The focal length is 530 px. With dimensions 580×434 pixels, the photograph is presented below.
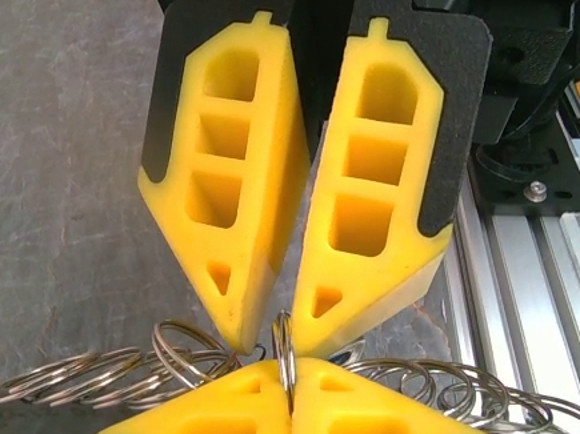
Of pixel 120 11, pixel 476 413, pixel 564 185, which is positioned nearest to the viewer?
pixel 476 413

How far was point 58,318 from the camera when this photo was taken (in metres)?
0.295

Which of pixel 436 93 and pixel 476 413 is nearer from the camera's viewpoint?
pixel 436 93

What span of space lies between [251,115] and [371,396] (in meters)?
0.054

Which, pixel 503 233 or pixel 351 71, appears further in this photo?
pixel 503 233

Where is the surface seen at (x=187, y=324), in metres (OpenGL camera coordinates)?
(-0.053, -0.055, -0.271)

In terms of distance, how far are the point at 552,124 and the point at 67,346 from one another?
1.145 ft

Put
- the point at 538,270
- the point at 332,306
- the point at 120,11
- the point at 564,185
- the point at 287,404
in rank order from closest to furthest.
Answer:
1. the point at 287,404
2. the point at 332,306
3. the point at 538,270
4. the point at 564,185
5. the point at 120,11

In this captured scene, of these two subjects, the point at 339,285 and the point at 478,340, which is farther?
the point at 478,340

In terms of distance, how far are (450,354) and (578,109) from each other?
0.774ft

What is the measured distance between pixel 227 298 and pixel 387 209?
1.32 inches

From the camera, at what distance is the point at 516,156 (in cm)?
35.2

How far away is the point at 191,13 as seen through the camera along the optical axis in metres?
0.104

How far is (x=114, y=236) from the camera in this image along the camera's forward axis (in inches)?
13.07

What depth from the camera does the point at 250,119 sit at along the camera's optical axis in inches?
3.91

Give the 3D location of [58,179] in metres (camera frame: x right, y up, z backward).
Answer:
(-0.163, 0.027, -0.365)

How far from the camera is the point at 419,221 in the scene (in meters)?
0.092

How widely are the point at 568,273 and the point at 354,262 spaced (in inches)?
10.34

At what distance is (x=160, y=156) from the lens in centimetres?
10.2

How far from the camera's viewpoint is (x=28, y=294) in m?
0.306

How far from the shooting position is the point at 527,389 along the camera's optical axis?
0.876 feet

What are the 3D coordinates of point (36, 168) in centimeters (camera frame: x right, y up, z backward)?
(-18.2, 3.5, -37.1)
